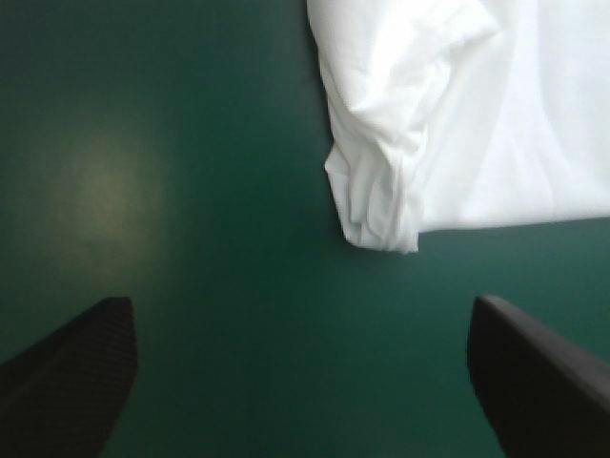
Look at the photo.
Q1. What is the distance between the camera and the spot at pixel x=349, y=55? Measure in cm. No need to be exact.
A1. Approximately 17 centimeters

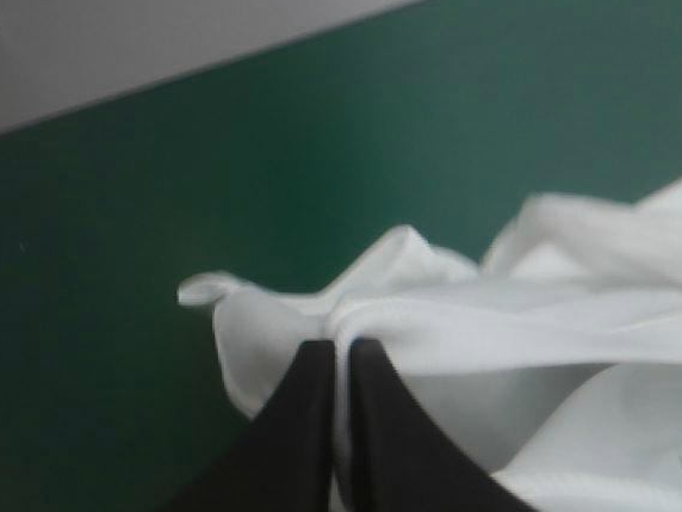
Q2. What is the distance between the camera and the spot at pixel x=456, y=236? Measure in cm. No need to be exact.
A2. Approximately 40 centimeters

